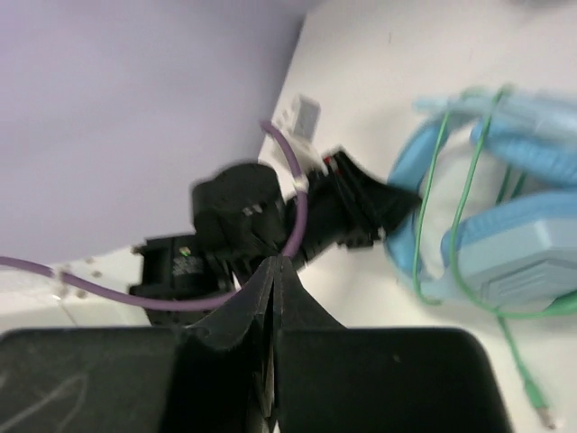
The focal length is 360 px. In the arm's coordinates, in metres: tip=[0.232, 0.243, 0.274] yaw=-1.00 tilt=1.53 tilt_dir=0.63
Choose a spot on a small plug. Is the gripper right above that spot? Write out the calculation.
Small plug: at (544, 418)
Going straight down, the gripper lands at: (534, 359)
Error right in the picture ≈ -0.009 m, ignoring height (the point only appears right of the landing spot because of the viewpoint)
Error up in the picture ≈ -0.038 m
Picture right, in the arm's axes = (cos(yaw), sin(yaw)) = (cos(-1.00), sin(-1.00)) = (0.540, -0.841)
Picture up, in the arm's axes = (-sin(yaw), cos(yaw)) = (0.841, 0.540)
Move = error right × picture right + error up × picture up = -0.009 × (0.540, -0.841) + (-0.038) × (0.841, 0.540) = (-0.037, -0.013) m
Goal = tip + move = (0.232, 0.243) + (-0.037, -0.013) = (0.195, 0.230) m
Distance to move = √((-0.037)² + (-0.013)²) = 0.039 m
Lined up (within 0.02 m)? 0.039 ≥ 0.02, so no
